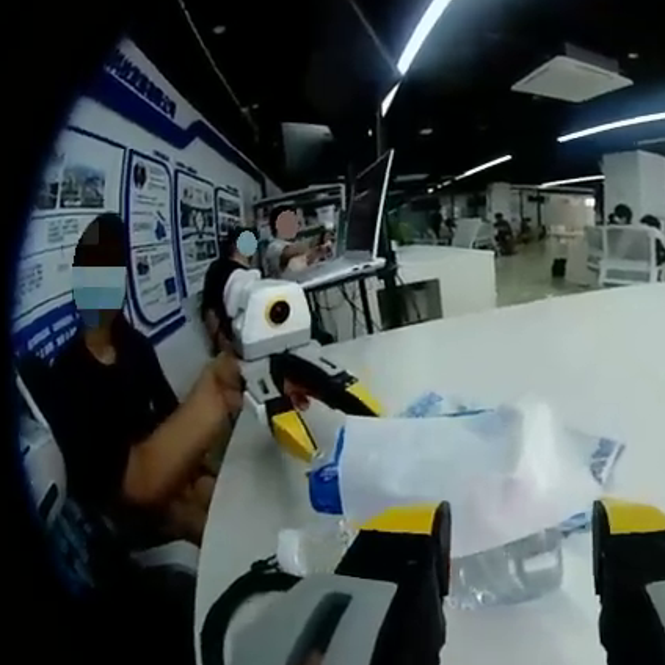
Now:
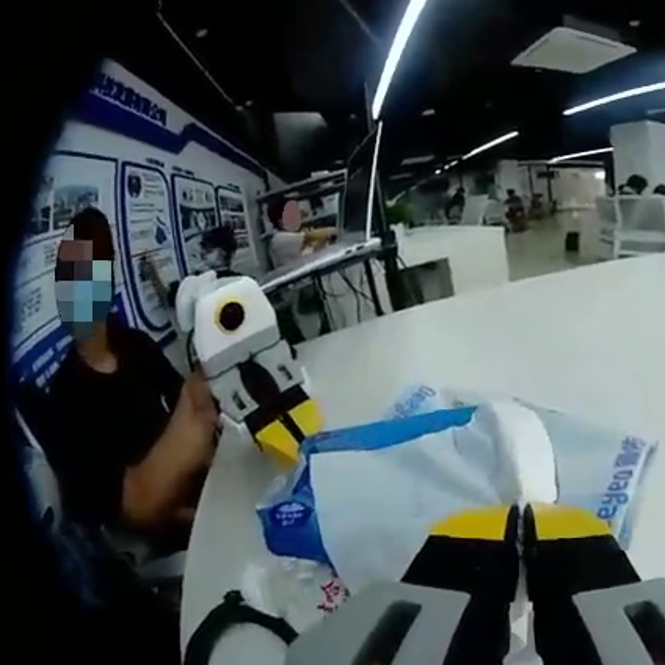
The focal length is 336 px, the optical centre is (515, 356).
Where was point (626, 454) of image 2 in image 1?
[602, 449]
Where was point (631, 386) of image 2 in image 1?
[609, 401]
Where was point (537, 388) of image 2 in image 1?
[529, 400]
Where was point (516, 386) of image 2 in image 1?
[511, 398]
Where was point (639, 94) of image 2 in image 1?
[632, 125]
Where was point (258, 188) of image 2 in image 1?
[255, 194]
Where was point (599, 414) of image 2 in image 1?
[582, 422]
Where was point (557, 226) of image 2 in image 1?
[544, 252]
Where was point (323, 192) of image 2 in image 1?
[318, 202]
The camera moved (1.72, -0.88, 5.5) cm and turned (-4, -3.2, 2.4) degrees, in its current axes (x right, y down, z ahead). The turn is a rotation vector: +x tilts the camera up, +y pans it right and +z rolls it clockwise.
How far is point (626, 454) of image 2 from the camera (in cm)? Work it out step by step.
Match in image 1: (602, 449)
Lens distortion: too large to triangulate
Depth by eye ≈ 20.7 cm
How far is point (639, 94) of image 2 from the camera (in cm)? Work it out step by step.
Match in image 1: (632, 125)
Lens distortion: too large to triangulate
Depth by eye ≈ 330.8 cm
